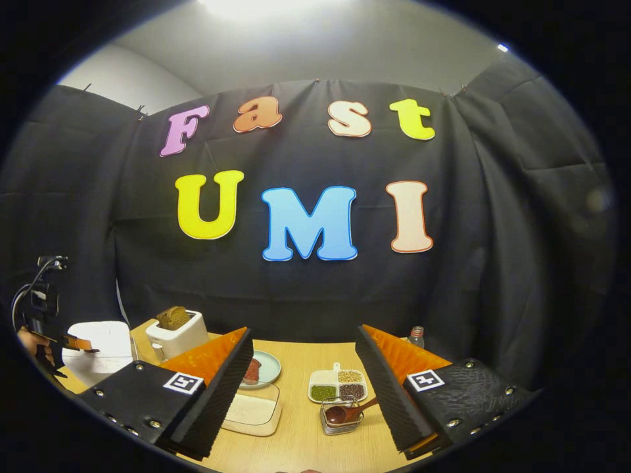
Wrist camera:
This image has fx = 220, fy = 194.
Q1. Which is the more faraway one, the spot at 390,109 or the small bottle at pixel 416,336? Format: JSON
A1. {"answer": "spot at 390,109"}

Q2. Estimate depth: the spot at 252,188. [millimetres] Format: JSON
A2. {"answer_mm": 778}

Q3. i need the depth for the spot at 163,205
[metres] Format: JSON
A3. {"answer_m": 0.744}

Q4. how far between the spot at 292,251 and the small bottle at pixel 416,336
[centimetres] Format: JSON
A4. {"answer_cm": 53.0}

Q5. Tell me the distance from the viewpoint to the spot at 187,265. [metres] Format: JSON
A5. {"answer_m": 0.759}

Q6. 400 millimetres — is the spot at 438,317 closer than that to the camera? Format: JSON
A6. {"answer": false}

